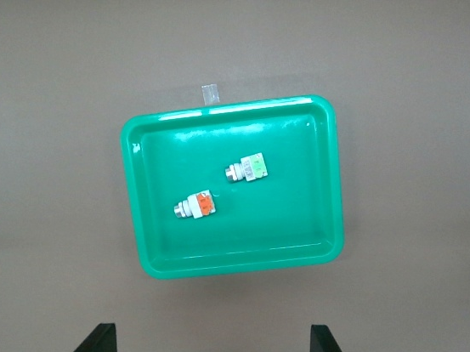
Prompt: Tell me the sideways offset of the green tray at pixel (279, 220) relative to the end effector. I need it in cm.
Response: Right 8.2cm.

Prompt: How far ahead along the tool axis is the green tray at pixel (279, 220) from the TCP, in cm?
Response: 38.7cm.

